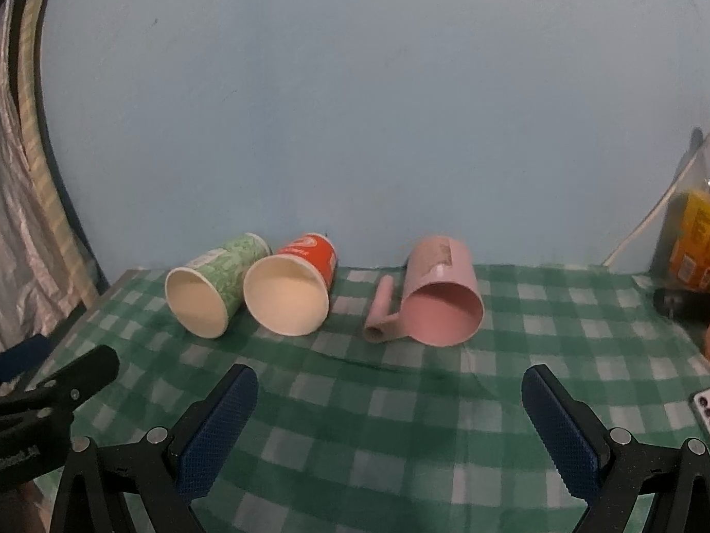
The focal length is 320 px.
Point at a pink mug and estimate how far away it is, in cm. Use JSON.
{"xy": [442, 306], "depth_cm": 32.8}
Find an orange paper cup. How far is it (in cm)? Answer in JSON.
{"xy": [285, 290], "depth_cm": 34.6}
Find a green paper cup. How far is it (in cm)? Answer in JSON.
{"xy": [213, 281], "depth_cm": 27.4}
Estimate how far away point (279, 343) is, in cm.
30.1
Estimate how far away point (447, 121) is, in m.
0.306
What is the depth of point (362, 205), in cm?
36.8
